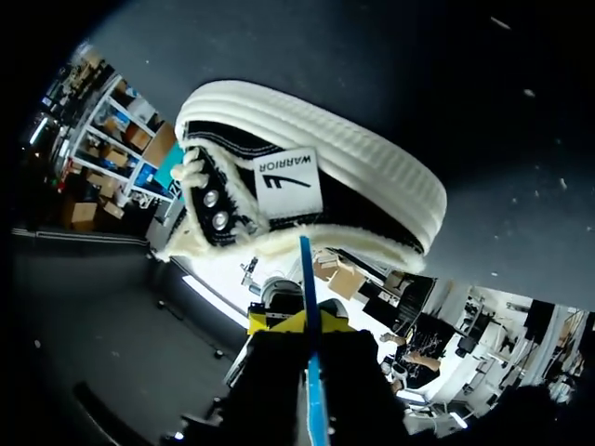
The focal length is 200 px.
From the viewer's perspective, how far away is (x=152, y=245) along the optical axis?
10.288ft

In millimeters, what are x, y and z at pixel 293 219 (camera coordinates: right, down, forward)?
(-9, -9, 100)

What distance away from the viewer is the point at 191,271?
127.63 inches

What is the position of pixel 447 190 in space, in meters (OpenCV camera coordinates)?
(0.080, -0.028, 0.091)

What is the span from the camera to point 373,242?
98 mm

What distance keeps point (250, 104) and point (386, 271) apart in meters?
1.47

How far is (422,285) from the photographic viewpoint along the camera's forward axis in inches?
82.49

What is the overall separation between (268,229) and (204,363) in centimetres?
397.7

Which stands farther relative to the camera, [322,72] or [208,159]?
[208,159]

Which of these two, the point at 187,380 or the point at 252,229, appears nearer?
the point at 252,229

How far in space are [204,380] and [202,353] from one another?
569 mm

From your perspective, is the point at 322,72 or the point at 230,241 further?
the point at 230,241

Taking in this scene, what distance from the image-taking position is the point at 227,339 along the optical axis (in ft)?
9.83

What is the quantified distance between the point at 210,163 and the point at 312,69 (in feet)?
0.29

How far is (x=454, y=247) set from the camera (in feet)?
0.47

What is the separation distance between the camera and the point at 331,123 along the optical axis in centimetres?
9.5

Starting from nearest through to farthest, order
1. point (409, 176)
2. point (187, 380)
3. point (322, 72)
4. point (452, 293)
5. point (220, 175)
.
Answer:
point (322, 72) → point (409, 176) → point (220, 175) → point (452, 293) → point (187, 380)

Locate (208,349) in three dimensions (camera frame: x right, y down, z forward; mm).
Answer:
(-1874, 2084, 2812)

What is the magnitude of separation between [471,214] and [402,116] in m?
0.07

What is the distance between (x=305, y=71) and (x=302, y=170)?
0.177ft

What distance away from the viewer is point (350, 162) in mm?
93

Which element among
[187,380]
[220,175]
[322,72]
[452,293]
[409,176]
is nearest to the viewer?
[322,72]

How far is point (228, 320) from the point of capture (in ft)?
10.24
